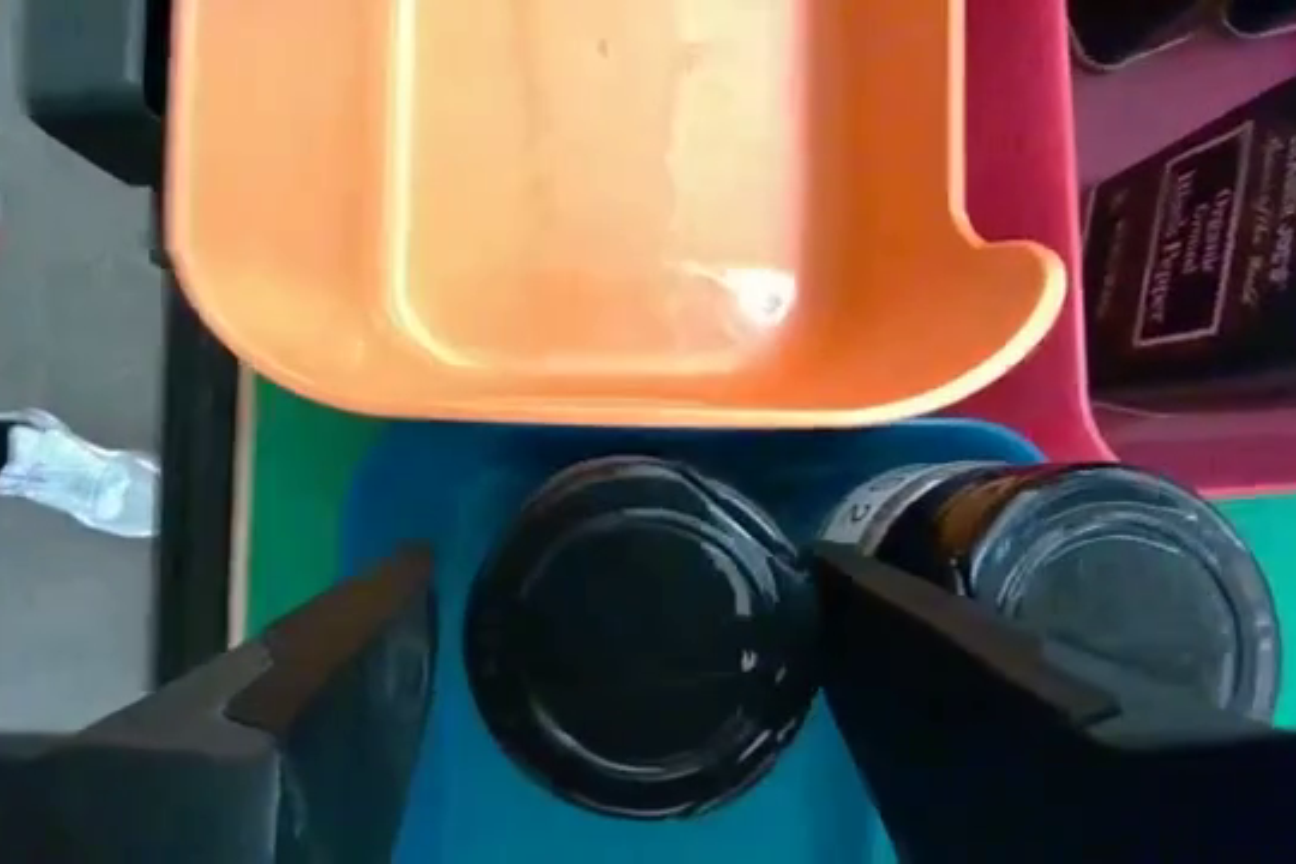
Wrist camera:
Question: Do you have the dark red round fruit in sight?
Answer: no

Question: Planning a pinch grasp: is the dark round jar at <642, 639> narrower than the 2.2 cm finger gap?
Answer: no

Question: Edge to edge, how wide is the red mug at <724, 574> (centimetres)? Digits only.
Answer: not in view

